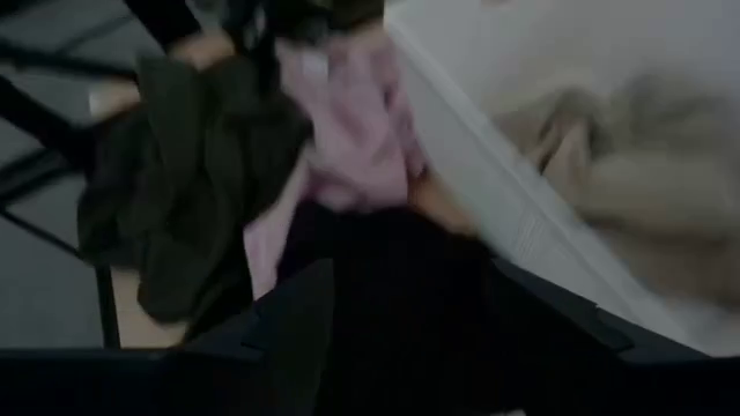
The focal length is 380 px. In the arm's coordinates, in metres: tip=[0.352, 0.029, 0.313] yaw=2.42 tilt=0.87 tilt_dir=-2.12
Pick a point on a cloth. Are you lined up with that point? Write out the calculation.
Cloth: at (199, 151)
Going straight down, the gripper lands at: (444, 366)
Error right in the image: about -0.254 m
Error up in the image: about 0.225 m
Image right, in the arm's axes = (cos(yaw), sin(yaw)) = (cos(2.42), sin(2.42)) = (-0.751, 0.661)
Image up, in the arm's axes = (-sin(yaw), cos(yaw)) = (-0.661, -0.751)
Move = error right * image right + error up * image up = -0.254 * (-0.751, 0.661) + 0.225 * (-0.661, -0.751) = (0.042, -0.337) m
Target = tip + move = (0.352, 0.029) + (0.042, -0.337) = (0.394, -0.308) m
Distance to move = sqrt(0.042^2 + (-0.337)^2) = 0.340 m
Lined up (within 0.02 m)? 0.340 >= 0.02, so no
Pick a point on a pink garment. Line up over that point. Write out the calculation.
Pink garment: at (361, 161)
Going straight down, the gripper lands at: (444, 366)
Error right in the image: about -0.076 m
Error up in the image: about 0.222 m
Image right, in the arm's axes = (cos(yaw), sin(yaw)) = (cos(2.42), sin(2.42)) = (-0.751, 0.661)
Image up, in the arm's axes = (-sin(yaw), cos(yaw)) = (-0.661, -0.751)
Move = error right * image right + error up * image up = -0.076 * (-0.751, 0.661) + 0.222 * (-0.661, -0.751) = (-0.090, -0.217) m
Target = tip + move = (0.352, 0.029) + (-0.090, -0.217) = (0.262, -0.188) m
Distance to move = sqrt((-0.090)^2 + (-0.217)^2) = 0.235 m
Lined up already (within 0.02 m)? 0.235 >= 0.02, so no
